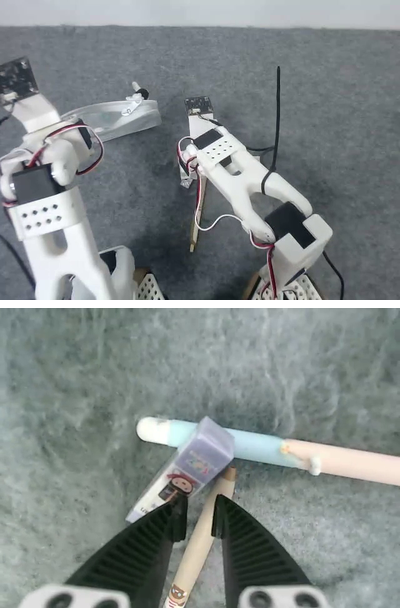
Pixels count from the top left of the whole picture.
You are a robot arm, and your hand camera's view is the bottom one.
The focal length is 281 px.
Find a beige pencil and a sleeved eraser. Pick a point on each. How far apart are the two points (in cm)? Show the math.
Beige pencil: at (203, 540), depth ≈ 14.4 cm
Sleeved eraser: at (188, 465), depth ≈ 12.5 cm
Offset in the image plane ≈ 3.9 cm
Depth offset = 14.4 − 12.5 = 1.9 cm
Distance = √(offset in the image plane² + depth offset²) = √(3.9² + 1.9²) = 4.3 cm
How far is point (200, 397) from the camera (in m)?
0.129
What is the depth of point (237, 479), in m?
0.139
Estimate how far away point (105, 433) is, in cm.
13.8
